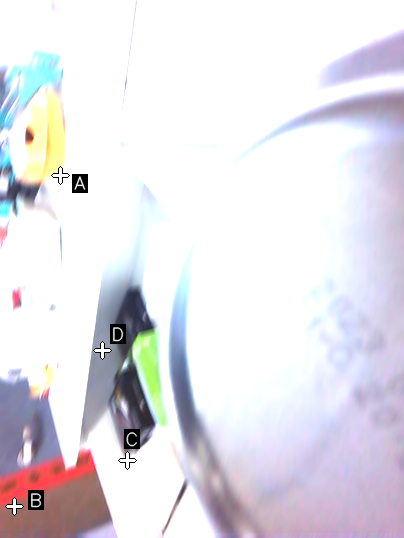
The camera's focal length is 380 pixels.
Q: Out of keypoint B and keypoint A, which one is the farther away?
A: keypoint B
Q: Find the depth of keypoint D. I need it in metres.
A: 0.779
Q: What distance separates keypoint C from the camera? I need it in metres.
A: 0.653
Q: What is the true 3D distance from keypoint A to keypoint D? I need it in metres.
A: 0.419
